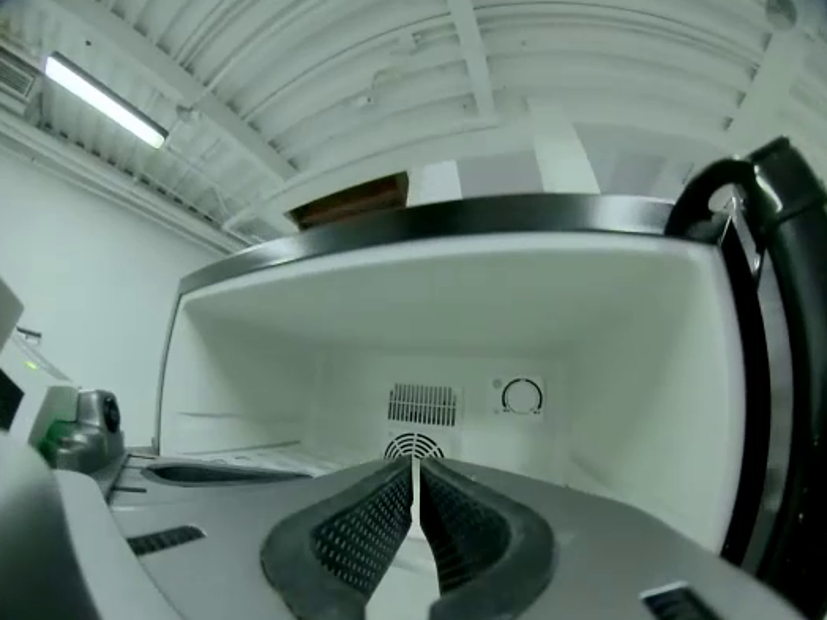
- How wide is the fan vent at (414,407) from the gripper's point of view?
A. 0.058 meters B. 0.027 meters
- A
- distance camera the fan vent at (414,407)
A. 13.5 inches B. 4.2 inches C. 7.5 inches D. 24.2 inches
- A
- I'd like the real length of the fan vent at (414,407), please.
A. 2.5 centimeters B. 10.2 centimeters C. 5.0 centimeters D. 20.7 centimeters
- B
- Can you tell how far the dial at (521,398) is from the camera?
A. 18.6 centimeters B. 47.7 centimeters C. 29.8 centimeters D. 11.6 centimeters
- C
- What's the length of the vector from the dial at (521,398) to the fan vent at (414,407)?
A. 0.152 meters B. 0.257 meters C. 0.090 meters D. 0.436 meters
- A
